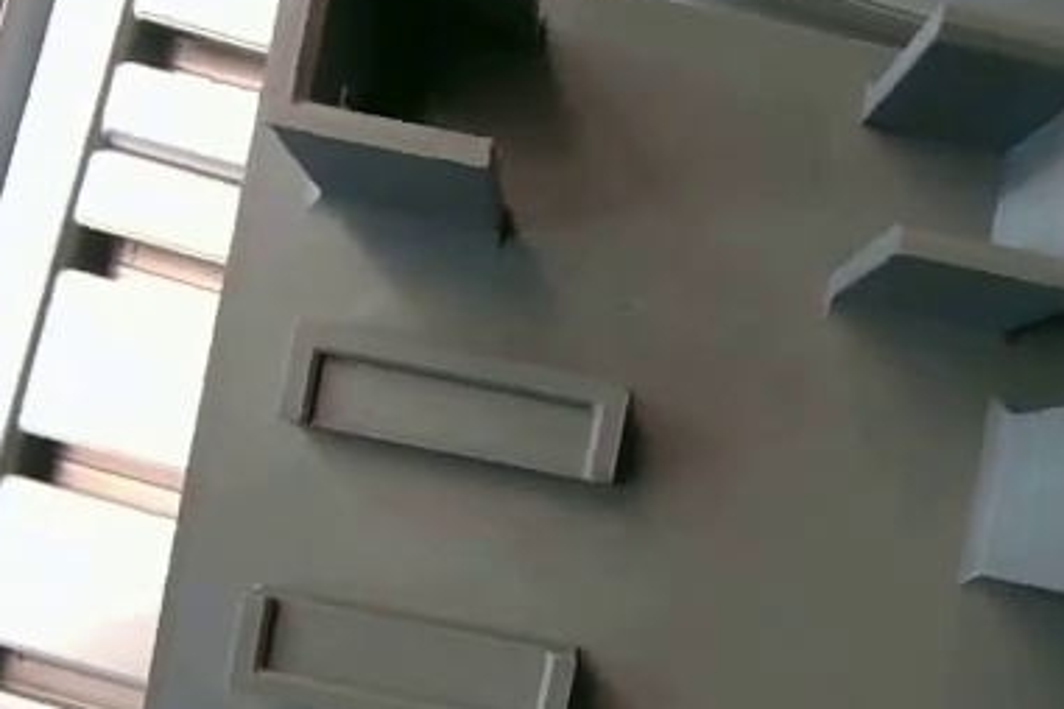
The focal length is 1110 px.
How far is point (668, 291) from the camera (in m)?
0.20
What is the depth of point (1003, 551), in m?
0.19
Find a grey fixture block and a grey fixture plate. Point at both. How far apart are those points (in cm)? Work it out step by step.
Grey fixture block: pixel (367, 383), depth ~ 19.0 cm
Grey fixture plate: pixel (800, 688), depth ~ 20.2 cm
Offset across the image ~ 9.4 cm
Depth offset = 20.2 - 19.0 = 1.2 cm
Total distance = sqrt(offset across the image**2 + depth offset**2) = sqrt(9.4**2 + 1.2**2) = 9.5 cm
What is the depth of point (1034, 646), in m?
0.20
